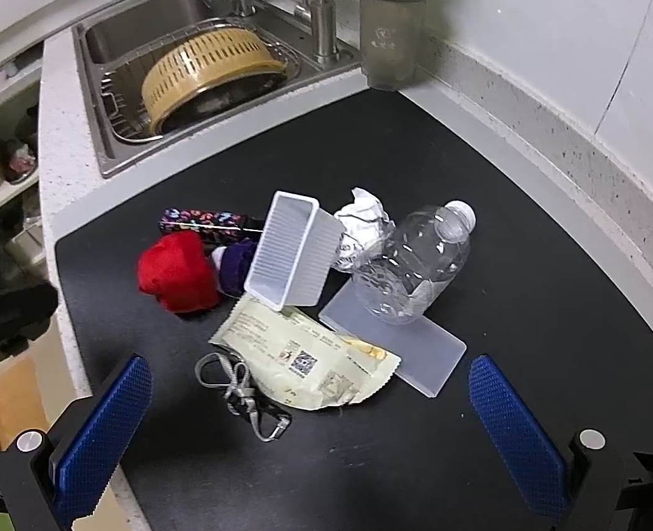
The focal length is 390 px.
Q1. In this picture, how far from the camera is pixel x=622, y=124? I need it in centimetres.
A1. 28.3 cm

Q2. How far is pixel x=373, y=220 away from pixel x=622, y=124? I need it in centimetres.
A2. 28.7 cm

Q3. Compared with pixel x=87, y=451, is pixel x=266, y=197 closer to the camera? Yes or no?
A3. no

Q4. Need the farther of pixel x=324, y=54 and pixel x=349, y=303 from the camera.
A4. pixel x=324, y=54

